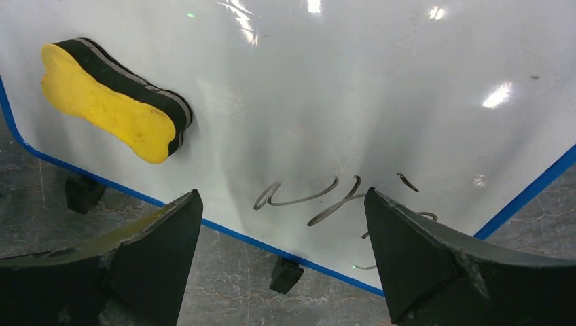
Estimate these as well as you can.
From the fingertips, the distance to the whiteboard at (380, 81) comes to 7.1 cm.
